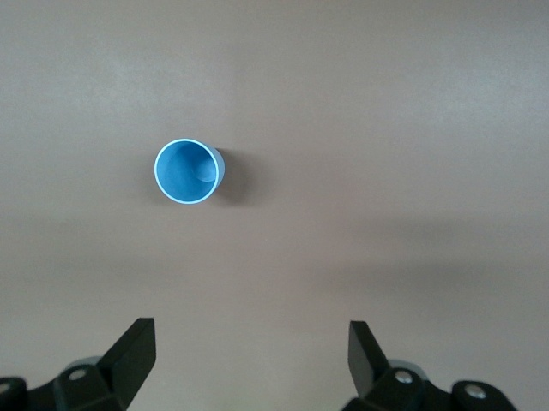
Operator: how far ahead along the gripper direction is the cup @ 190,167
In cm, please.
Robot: about 34.6 cm
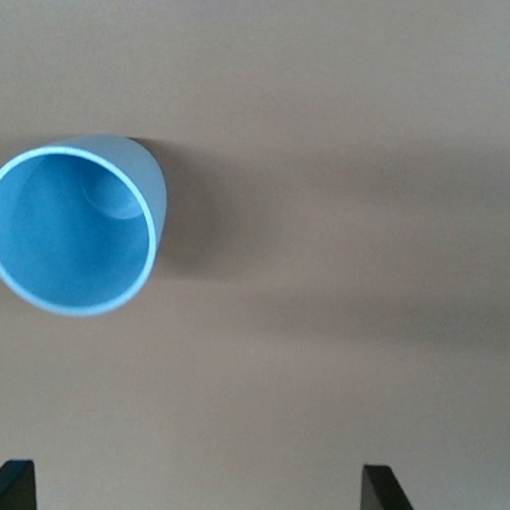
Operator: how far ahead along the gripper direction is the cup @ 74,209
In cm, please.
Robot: about 18.1 cm
